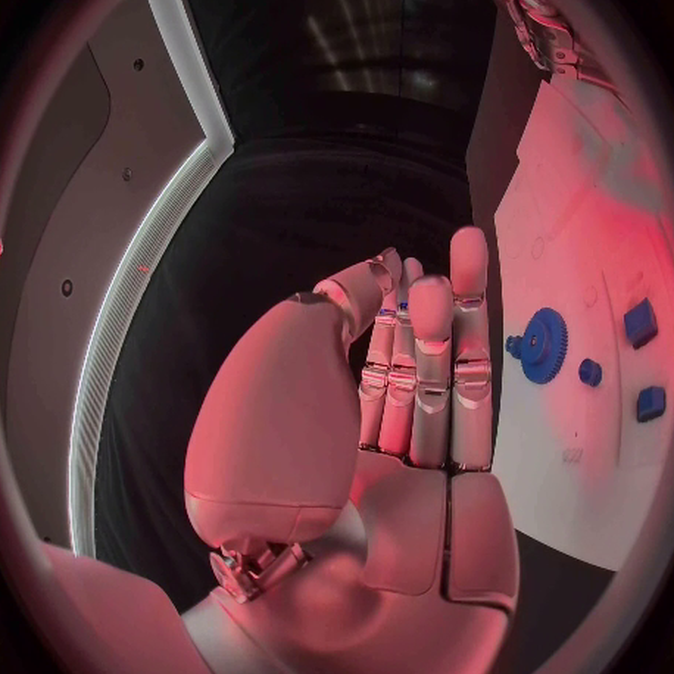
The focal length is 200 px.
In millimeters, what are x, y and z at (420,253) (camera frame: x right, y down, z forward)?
(316, -254, 703)

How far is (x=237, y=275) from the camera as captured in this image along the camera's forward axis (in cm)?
83.0

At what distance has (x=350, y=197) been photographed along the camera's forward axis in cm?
83.0

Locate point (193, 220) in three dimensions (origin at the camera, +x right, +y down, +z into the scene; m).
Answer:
(-0.947, -0.613, 1.043)

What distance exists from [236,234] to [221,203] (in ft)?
1.07

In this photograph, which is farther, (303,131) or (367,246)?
(303,131)

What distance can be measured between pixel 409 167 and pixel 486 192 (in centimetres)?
69.6

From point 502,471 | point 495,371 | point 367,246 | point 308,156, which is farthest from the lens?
point 308,156

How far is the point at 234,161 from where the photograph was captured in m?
1.14

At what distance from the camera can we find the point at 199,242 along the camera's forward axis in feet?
3.16

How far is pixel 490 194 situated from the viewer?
290 mm

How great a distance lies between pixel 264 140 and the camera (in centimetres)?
113.9

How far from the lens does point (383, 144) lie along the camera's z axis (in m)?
0.91

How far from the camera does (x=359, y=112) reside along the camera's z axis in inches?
34.18

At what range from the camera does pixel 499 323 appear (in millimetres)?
242

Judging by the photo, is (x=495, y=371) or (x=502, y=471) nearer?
(x=502, y=471)

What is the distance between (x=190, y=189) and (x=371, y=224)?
1.30 metres

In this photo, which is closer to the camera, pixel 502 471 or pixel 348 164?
pixel 502 471

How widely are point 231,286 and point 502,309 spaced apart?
93.9 cm

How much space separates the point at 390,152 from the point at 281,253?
73.8cm

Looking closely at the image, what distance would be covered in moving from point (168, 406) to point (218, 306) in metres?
0.46

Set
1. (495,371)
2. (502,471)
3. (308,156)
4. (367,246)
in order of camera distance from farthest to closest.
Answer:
1. (308,156)
2. (367,246)
3. (495,371)
4. (502,471)

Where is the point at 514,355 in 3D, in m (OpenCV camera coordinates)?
(0.205, 0.018, 0.178)
